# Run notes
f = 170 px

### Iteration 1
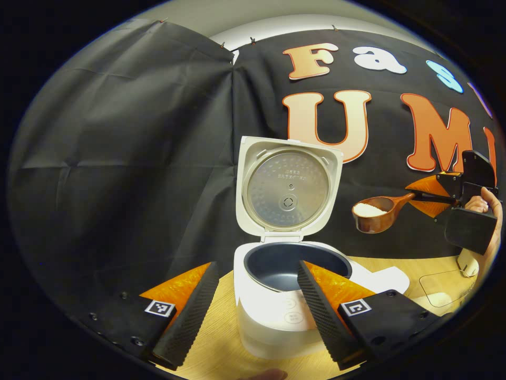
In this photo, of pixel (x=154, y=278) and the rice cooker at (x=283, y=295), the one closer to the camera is the rice cooker at (x=283, y=295).
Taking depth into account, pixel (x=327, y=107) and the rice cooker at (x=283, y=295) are 0.614 m apart.
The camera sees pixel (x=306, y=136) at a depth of 0.545 m.

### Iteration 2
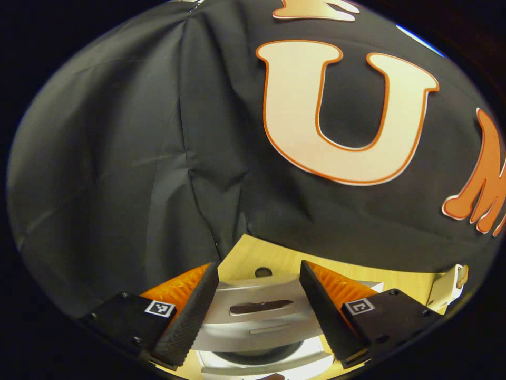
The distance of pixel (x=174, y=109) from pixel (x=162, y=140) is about 0.091 m.
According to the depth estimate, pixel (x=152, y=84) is 0.285 m from the camera.
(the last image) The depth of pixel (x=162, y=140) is 0.362 m.
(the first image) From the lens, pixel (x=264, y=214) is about 0.364 m away.
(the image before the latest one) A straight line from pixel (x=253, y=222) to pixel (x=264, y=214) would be 0.031 m long.
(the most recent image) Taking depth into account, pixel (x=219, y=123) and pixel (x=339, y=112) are 0.262 m apart.
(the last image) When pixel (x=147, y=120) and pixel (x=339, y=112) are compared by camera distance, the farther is pixel (x=147, y=120).
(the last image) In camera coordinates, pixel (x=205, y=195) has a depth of 0.452 m.
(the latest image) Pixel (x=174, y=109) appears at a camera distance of 0.344 m.
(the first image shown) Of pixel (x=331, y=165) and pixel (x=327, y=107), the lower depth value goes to pixel (x=331, y=165).
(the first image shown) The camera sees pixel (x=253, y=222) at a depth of 0.364 m.
